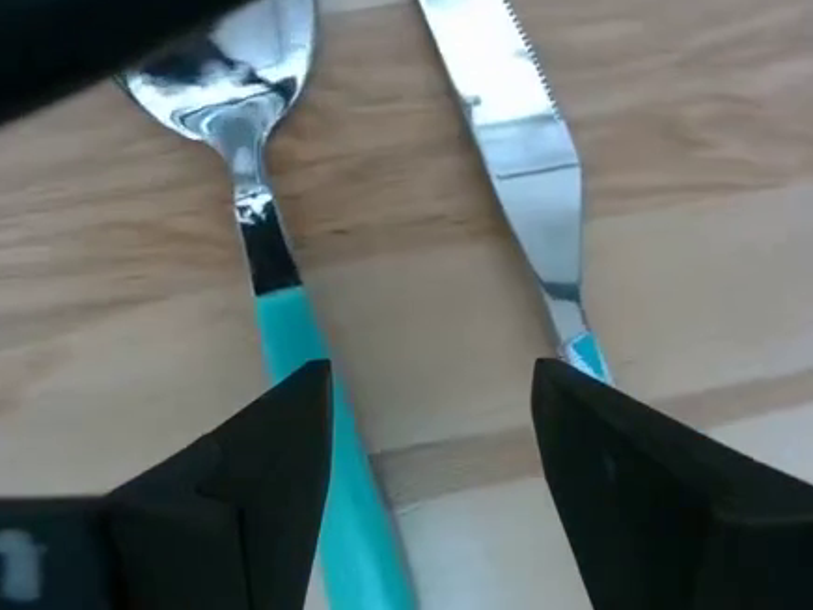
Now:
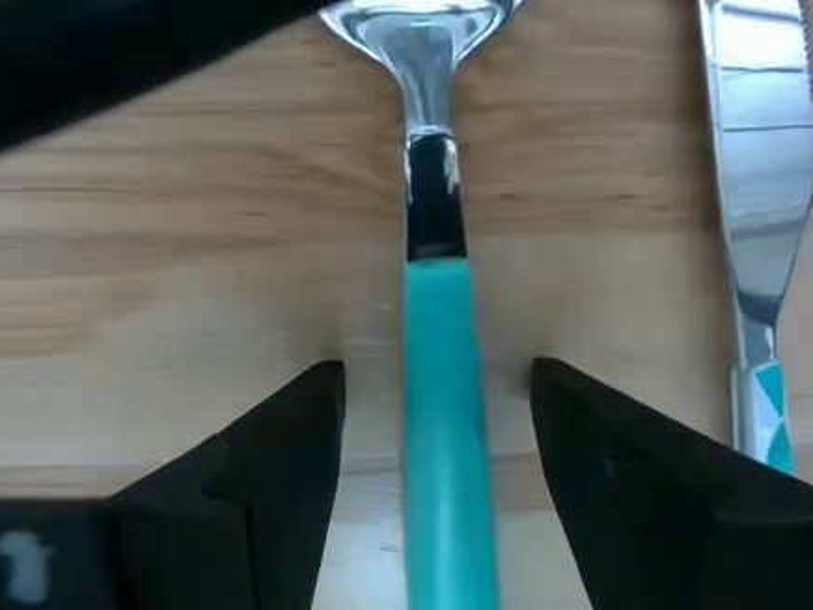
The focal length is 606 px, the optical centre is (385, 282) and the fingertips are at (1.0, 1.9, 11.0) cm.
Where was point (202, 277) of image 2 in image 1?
[101, 336]
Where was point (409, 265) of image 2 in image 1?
[258, 298]
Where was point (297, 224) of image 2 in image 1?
[170, 281]
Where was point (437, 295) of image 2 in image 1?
[283, 319]
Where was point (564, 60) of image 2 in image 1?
[357, 119]
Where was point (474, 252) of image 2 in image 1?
[310, 281]
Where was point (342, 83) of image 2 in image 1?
[184, 163]
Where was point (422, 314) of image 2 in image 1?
[273, 336]
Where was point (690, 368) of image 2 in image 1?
[521, 350]
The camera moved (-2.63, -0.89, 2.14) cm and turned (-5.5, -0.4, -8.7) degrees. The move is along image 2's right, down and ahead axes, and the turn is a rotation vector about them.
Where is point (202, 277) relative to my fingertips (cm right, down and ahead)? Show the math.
Same point in image 1: (101, 336)
Lens distortion: small
With the camera's turn undone = (101, 336) rotated by (5.5, 0.4, 8.7) degrees = (106, 235)
Parallax in x = 106 - 202 = -96 px
Pixels from centre = 106 - 385 = -279 px
Depth = (focal length · move right - pixels from centre · move ahead) / parallax = (606 · (-2.63) - (-279) · 2.14) / (-96) = (-1593.78 - (-597.06)) / (-96) = -996.72 / (-96) = 10.4 cm
Right of the camera = (x - centre x) · depth / focal length = (202 - 385) · 10.4 / 606 = -3.1 cm
Down from the camera = (y - centre y) · depth / focal length = (277 - 282) · 10.4 / 606 = -0.1 cm
Offset = (right, down, depth) - fingertips = (-3.1, -0.1, 10.4) - (1.0, 1.9, 11.0) = (-4.1, -2.0, -0.6) cm
Would closing now pinch that exact spot? no
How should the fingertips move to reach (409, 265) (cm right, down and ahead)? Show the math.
Same point in image 1: (258, 298)
Lens distortion: small
With the camera's turn undone = (258, 298) rotated by (5.5, 0.4, 8.7) degrees = (265, 221)
Parallax in x = 265 - 409 = -144 px
Pixels from centre = 265 - 385 = -120 px
Depth = (focal length · move right - pixels from centre · move ahead) / parallax = (606 · (-2.63) - (-120) · 2.14) / (-144) = (-1593.78 - (-256.8)) / (-144) = -1336.98 / (-144) = 9.3 cm
Right of the camera = (x - centre x) · depth / focal length = (409 - 385) · 9.3 / 606 = 0.4 cm
Down from the camera = (y - centre y) · depth / focal length = (265 - 282) · 9.3 / 606 = -0.3 cm
Offset = (right, down, depth) - fingertips = (0.4, -0.3, 9.3) - (1.0, 1.9, 11.0) = (-0.6, -2.2, -1.7) cm
Would closing now pinch that exact spot? no
